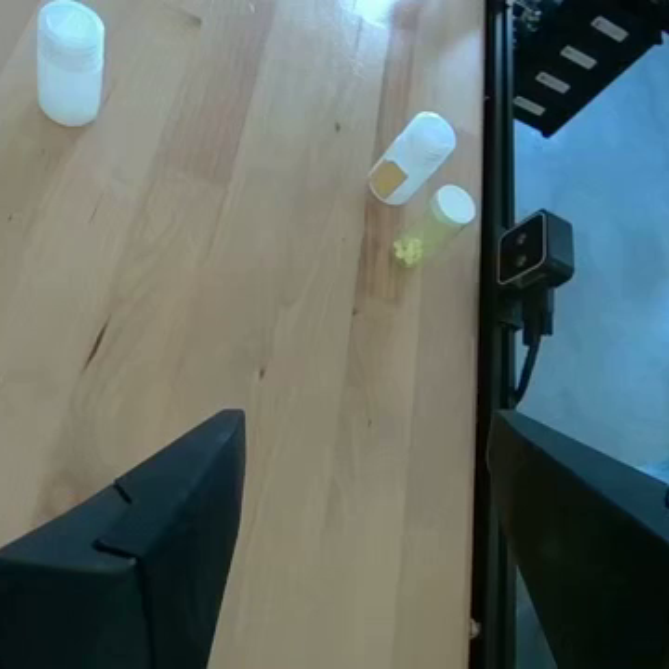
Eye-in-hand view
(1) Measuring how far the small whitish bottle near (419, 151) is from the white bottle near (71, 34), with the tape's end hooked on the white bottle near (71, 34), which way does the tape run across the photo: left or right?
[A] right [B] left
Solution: A
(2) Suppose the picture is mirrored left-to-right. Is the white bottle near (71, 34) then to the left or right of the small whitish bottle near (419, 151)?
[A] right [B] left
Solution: A
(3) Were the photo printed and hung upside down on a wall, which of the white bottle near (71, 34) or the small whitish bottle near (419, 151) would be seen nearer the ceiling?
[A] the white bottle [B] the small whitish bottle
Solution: B
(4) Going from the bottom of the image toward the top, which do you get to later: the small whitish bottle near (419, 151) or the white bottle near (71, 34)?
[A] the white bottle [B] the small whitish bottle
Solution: A
